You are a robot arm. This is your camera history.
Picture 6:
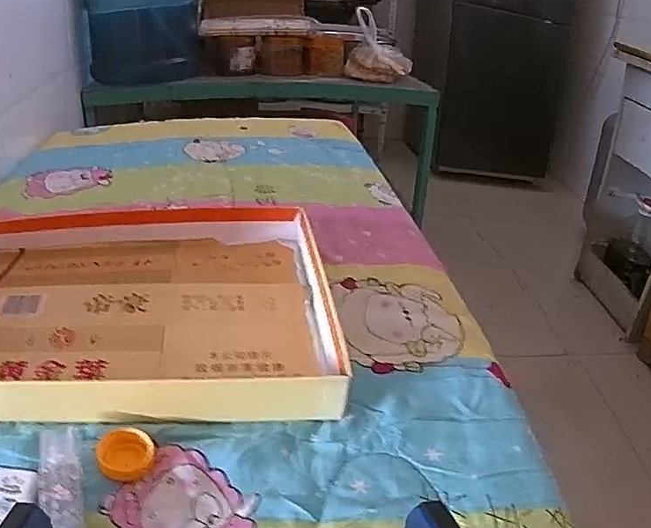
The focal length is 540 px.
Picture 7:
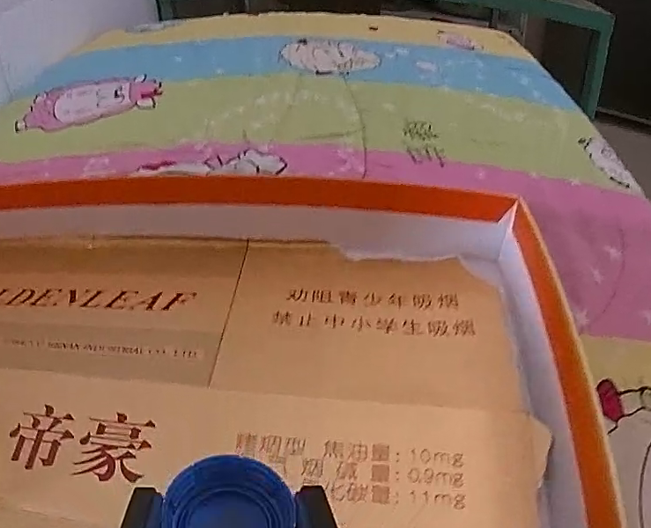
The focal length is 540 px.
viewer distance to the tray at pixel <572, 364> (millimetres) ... 151
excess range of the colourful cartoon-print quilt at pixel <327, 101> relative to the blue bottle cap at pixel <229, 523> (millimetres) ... 259
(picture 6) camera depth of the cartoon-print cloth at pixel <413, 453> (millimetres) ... 292
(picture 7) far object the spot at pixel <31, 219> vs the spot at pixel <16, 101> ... spot at pixel <16, 101>
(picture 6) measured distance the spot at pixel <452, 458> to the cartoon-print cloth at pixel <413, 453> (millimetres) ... 24
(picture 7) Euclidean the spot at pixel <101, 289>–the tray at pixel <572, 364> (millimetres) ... 176
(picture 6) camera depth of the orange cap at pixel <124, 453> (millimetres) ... 260
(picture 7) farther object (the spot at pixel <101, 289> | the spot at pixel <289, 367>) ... spot at pixel <101, 289>
